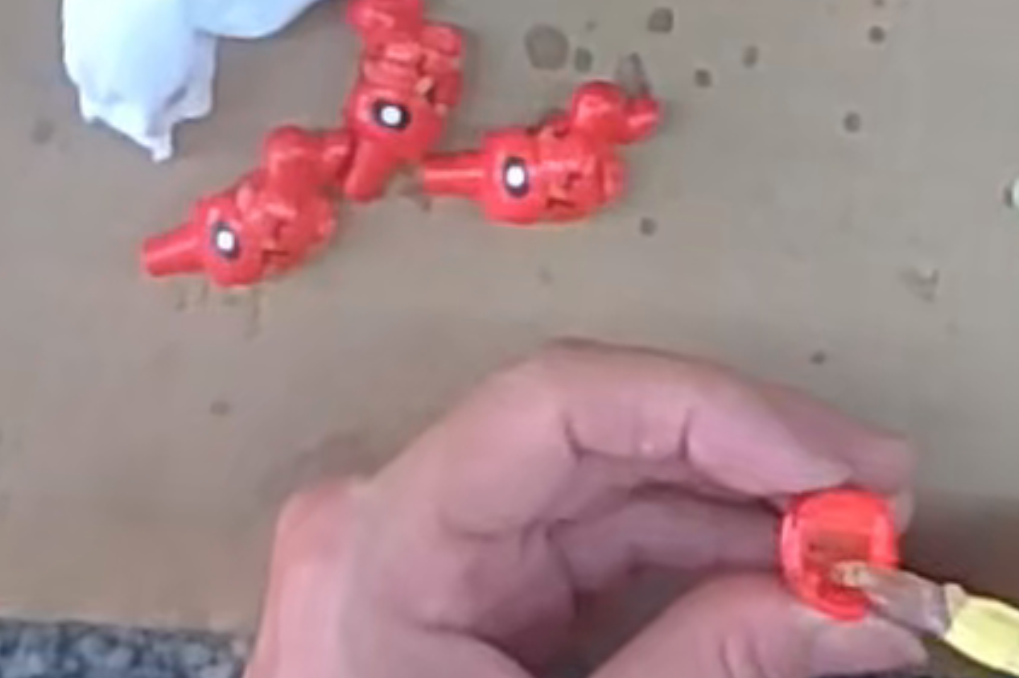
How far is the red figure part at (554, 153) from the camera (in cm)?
29.6
